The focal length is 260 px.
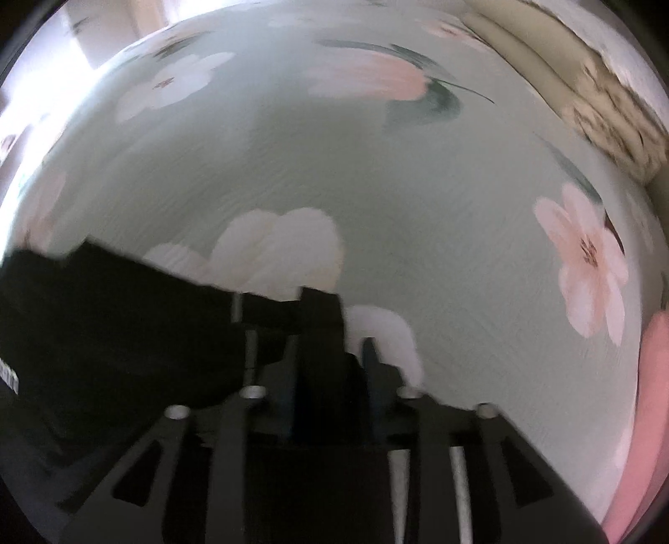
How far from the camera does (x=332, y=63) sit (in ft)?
0.79

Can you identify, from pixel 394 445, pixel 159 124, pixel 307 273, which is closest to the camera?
pixel 394 445

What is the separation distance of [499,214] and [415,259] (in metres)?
0.10

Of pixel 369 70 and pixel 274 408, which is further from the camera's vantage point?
pixel 369 70

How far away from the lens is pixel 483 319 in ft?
0.50

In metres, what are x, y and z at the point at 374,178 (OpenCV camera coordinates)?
(0.030, -0.075, 0.180)

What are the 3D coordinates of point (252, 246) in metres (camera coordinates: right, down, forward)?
(-0.052, -0.021, 0.160)

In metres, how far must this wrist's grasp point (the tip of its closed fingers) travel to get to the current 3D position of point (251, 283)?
0.07

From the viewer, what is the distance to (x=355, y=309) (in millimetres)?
151

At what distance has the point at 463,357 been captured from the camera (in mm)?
144

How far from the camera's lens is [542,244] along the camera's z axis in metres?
0.17

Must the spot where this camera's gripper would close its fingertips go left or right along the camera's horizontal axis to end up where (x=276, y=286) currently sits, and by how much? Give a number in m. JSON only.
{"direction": "left", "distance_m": 0.035}

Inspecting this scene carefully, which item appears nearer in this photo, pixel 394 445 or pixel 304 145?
pixel 394 445

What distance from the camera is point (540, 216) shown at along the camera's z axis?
0.18 meters

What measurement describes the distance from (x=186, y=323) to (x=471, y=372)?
6.80 inches

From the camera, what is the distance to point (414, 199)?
17.6 cm

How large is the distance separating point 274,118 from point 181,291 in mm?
173

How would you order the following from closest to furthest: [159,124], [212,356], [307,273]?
[212,356] → [307,273] → [159,124]

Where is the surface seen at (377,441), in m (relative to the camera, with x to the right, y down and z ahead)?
(0.013, 0.048, 0.065)

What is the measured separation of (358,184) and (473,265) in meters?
0.10

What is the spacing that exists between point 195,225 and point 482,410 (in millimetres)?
195

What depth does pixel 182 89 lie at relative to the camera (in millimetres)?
227

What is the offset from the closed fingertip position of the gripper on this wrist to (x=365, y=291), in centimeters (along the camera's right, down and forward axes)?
(1.8, -3.0, 2.5)

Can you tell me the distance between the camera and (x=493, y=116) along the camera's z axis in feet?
0.74

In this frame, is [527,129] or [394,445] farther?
[527,129]

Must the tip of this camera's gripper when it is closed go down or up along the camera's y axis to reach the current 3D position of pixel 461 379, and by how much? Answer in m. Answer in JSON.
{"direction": "down", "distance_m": 0.026}

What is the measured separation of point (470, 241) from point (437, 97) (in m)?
0.19
